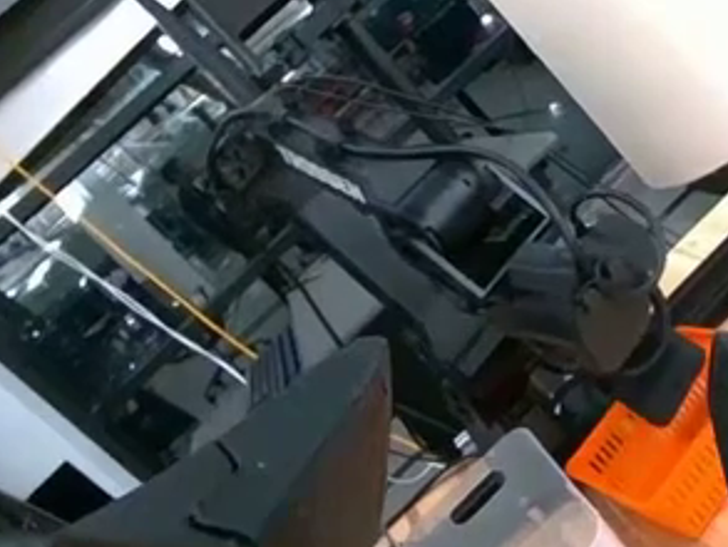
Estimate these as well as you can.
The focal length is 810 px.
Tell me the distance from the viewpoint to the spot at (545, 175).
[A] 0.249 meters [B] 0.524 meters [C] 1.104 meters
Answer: [B]
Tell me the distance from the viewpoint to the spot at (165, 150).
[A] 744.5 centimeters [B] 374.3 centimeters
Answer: [B]
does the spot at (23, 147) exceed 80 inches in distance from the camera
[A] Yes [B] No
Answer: [A]
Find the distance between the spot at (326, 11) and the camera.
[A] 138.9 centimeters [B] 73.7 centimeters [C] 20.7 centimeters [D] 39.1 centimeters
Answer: [A]
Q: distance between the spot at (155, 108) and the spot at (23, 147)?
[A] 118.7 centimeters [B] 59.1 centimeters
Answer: [B]
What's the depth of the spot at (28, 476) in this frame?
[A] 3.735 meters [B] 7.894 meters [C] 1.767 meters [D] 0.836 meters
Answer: [A]
